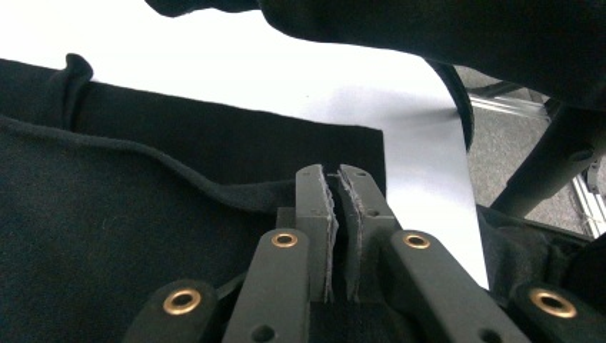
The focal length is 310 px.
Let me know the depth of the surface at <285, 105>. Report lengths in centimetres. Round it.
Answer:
Roughly 23 centimetres.
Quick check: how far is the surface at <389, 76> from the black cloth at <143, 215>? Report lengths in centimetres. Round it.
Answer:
Best guess: 21 centimetres.
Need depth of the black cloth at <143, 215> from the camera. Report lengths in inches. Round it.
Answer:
7 inches from the camera.
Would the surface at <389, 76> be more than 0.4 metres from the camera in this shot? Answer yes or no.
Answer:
No
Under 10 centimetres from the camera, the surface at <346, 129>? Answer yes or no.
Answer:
No
